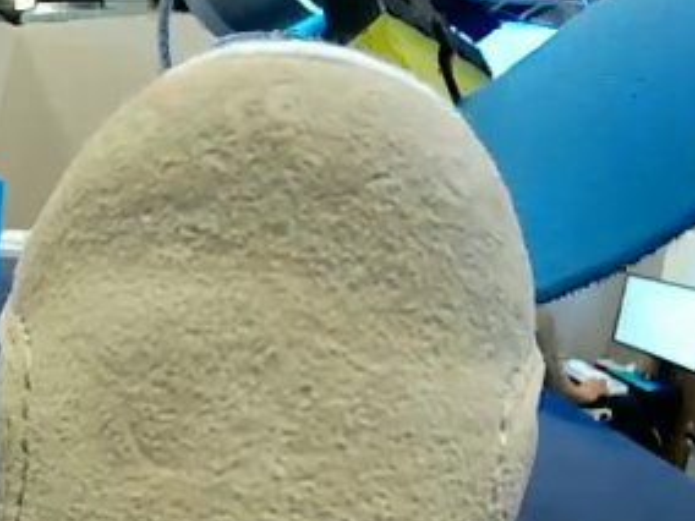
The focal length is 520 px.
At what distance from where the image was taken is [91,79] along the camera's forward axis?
2.240 m

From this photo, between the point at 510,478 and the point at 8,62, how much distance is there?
2.967 metres

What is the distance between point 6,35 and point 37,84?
38.5cm

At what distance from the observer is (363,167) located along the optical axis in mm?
56

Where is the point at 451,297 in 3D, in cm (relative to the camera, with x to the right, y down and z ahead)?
(1.2, 0.4, 5.8)

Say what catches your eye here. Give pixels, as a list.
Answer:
- insole (637, 123)

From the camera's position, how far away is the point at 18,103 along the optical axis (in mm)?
2183

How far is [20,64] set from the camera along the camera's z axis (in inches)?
85.89

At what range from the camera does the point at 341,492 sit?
0.160 feet

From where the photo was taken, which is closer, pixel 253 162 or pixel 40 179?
pixel 253 162

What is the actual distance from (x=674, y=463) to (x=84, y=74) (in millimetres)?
3385

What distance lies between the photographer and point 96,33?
2.229 m

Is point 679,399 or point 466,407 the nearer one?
point 466,407

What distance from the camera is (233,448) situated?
0.048 metres

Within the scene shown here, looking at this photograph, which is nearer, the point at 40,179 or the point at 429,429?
the point at 429,429

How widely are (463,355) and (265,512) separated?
0.091 feet

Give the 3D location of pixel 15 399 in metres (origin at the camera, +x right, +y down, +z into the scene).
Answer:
(-0.037, 0.015, 0.048)

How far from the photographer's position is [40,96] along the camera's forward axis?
7.226 feet
